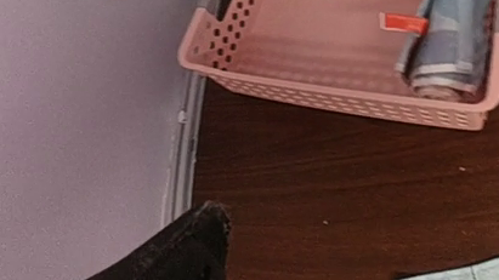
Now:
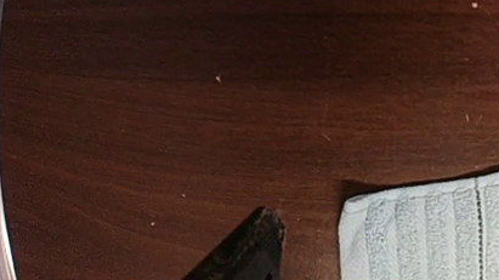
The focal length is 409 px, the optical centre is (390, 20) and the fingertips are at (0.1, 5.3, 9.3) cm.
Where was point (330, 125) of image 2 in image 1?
[387, 242]
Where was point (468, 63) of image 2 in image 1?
[461, 202]
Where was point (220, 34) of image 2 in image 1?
[324, 199]
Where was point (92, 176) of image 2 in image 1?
[256, 279]
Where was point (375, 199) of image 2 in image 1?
out of view
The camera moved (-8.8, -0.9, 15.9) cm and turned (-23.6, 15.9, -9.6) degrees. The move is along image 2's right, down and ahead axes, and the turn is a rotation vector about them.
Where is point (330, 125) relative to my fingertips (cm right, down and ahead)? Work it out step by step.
In image 1: (387, 242)
Lens distortion: too large to triangulate
Estimated depth ≈ 18.5 cm
Right of the camera ≈ -2.8 cm
Down from the camera ≈ 4.9 cm
From the fingertips = (right, down, depth) - fingertips = (-2.8, 4.9, 18.5) - (0.1, 5.3, 9.3) = (-2.9, -0.4, 9.2) cm
Is that point where the fingertips would close? no
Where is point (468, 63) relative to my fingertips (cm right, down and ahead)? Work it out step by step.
In image 1: (461, 202)
Lens distortion: noticeable, but triangulation still works here
Without the rotation = (461, 202) rotated by (23.6, -15.9, 9.6) degrees = (329, 22)
Parallax in x = 329 - 468 = -139 px
Pixels from centre = 329 - 390 = -61 px
Depth = (focal length × move right - pixels from centre × move ahead) / parallax = (409 × (-8.8) - (-61) × 15.9) / (-139) = (-3599.2 - (-969.9)) / (-139) = -2629.3 / (-139) = 18.9 cm
Right of the camera = (x - centre x) × depth / focal length = (468 - 390) × 18.9 / 409 = 3.6 cm
Down from the camera = (y - centre y) × depth / focal length = (63 - 20) × 18.9 / 409 = 2.0 cm
From the fingertips = (right, down, depth) - fingertips = (3.6, 2.0, 18.9) - (0.1, 5.3, 9.3) = (3.5, -3.3, 9.6) cm
Is that point where the fingertips would close? no
